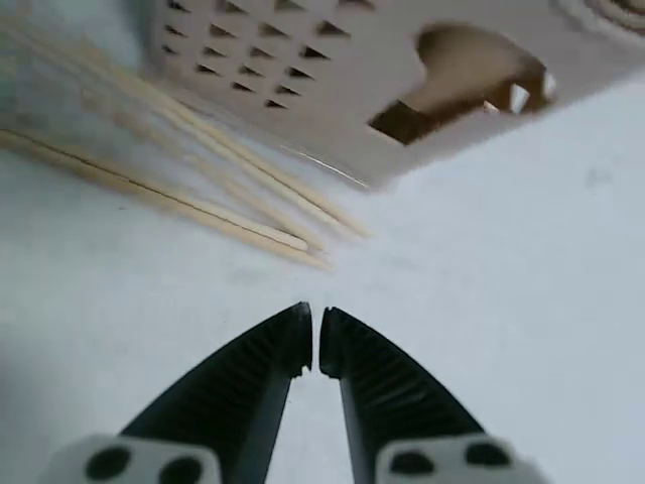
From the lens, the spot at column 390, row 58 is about 15 cm away.
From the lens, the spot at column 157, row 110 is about 21 cm away.
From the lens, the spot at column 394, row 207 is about 26 cm away.
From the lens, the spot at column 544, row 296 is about 30 cm away.
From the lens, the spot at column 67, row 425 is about 19 cm away.
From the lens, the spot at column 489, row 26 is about 12 cm away.
